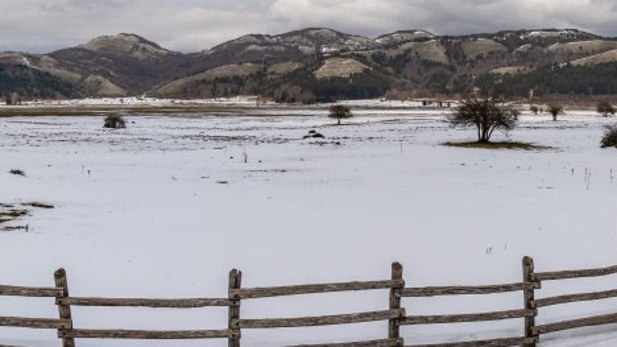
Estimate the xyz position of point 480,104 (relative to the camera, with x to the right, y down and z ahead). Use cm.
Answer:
(1698, -677, 6240)

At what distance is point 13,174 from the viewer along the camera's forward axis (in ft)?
112

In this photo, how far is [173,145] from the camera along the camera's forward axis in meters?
61.1

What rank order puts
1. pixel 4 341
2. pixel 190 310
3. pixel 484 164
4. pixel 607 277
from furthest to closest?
pixel 484 164
pixel 607 277
pixel 190 310
pixel 4 341

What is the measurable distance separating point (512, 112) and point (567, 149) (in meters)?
9.02

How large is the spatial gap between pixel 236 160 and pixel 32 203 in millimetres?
21608

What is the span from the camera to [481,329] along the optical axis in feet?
42.7

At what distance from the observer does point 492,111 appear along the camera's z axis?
62.0m

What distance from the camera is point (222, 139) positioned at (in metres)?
71.0

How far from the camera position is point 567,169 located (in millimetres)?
41060

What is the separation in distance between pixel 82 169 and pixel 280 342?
30122mm

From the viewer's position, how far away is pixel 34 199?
26879 mm

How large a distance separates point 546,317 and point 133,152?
4464 centimetres

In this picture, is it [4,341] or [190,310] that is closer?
[4,341]

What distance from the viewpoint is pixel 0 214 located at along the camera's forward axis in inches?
915

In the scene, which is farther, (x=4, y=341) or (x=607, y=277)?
(x=607, y=277)

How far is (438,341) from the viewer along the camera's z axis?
12270 millimetres

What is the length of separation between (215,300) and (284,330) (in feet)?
10.4

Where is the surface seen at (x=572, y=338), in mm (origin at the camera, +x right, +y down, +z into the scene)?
(5207, 3251, 12399)

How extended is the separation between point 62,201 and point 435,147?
39.2 metres

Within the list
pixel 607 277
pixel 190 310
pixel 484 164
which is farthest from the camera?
pixel 484 164

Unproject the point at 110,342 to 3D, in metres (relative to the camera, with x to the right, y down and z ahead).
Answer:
(-3.77, 3.21, 11.70)
